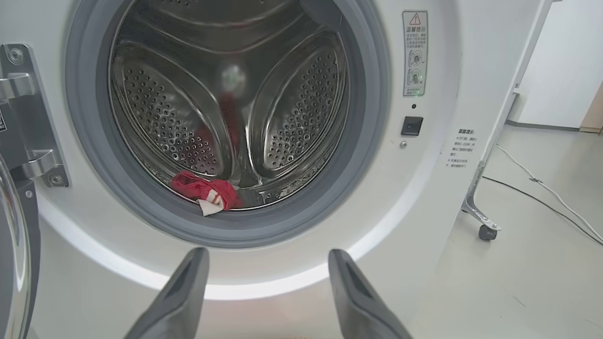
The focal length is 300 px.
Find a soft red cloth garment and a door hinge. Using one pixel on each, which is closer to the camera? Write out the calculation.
Soft red cloth garment: at (195, 187), depth ≈ 41.2 cm
Door hinge: at (7, 97), depth ≈ 23.7 cm
Comparison: 23.7 < 41.2
Answer: door hinge
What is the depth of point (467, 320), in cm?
68.2
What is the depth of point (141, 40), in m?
0.546
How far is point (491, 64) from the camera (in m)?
0.283
